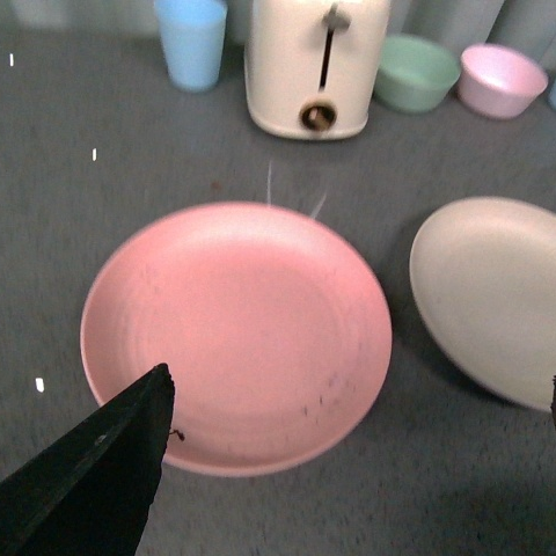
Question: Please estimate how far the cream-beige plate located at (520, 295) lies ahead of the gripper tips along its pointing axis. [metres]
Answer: Approximately 0.281 metres.

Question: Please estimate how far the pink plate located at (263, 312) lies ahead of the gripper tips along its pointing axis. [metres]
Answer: Approximately 0.235 metres.

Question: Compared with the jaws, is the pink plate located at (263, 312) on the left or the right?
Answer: Left.

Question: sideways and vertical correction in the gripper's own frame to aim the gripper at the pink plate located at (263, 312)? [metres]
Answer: Left by 0.054 metres, down by 0.136 metres.

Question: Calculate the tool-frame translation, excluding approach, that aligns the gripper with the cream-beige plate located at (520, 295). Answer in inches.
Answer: Right by 6.9 inches, down by 5.9 inches.

